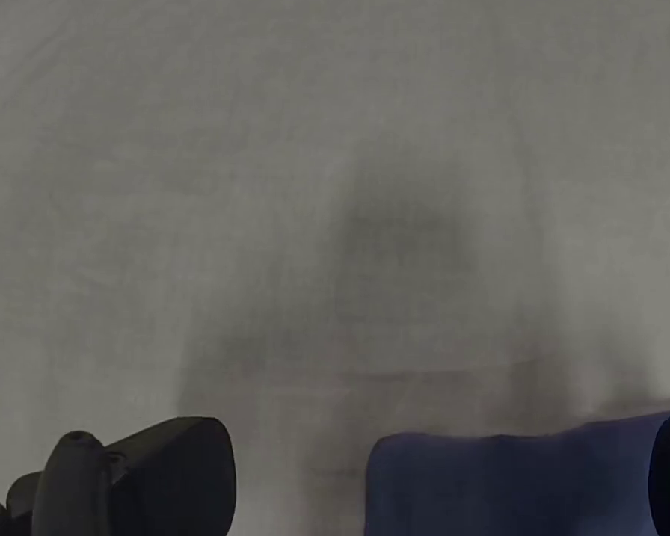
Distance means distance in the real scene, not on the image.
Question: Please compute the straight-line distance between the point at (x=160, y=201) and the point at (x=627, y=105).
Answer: approximately 0.235 meters

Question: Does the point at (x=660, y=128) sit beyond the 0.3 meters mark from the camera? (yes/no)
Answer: no

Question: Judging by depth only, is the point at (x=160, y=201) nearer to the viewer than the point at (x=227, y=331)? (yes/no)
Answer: no

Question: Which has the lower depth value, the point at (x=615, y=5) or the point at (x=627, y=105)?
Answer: the point at (x=627, y=105)

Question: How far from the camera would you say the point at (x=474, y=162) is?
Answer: approximately 0.166 meters

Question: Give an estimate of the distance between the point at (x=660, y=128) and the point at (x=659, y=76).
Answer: approximately 0.057 meters

